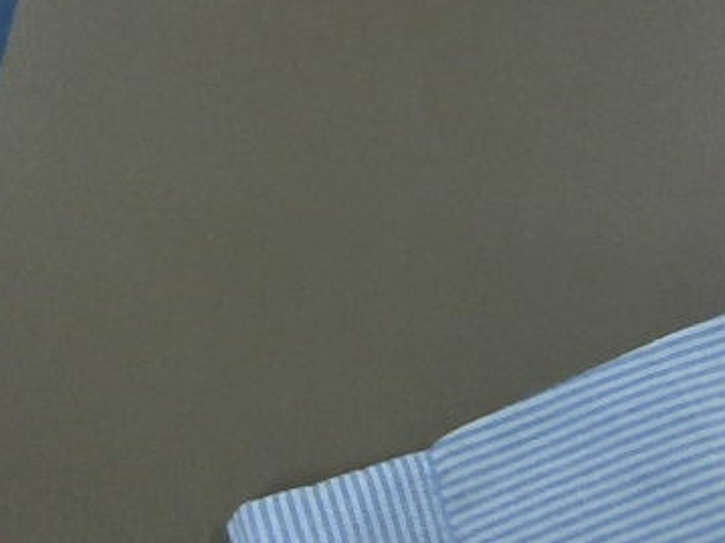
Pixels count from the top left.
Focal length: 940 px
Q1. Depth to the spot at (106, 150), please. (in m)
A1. 0.204 m

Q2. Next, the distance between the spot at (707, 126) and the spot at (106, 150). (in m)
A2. 0.135 m

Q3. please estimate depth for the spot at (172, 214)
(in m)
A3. 0.201 m

